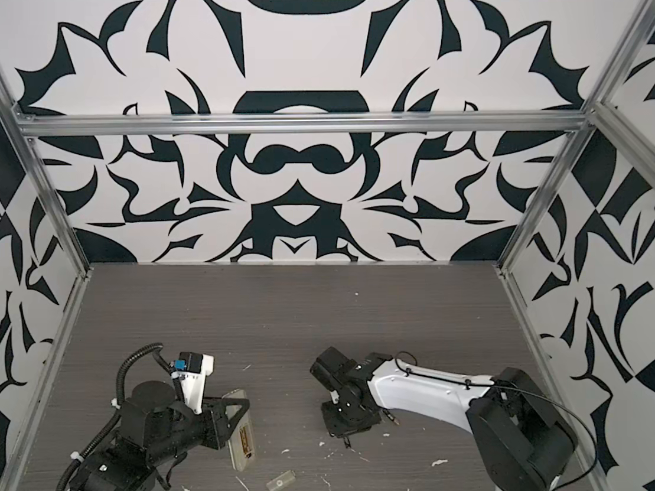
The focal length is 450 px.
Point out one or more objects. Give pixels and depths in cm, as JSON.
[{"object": "remote battery cover beige", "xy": [288, 477], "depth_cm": 86.6}]
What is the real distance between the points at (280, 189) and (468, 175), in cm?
45.1
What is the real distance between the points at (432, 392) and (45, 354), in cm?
93.4
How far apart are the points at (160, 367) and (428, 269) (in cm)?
85.7
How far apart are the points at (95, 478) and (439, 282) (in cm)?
99.7
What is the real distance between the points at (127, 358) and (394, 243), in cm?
89.0
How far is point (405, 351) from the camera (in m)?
0.724
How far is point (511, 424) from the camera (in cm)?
49.6
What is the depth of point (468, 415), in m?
0.503
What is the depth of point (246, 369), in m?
1.024
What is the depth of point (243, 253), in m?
1.247
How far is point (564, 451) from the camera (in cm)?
50.9
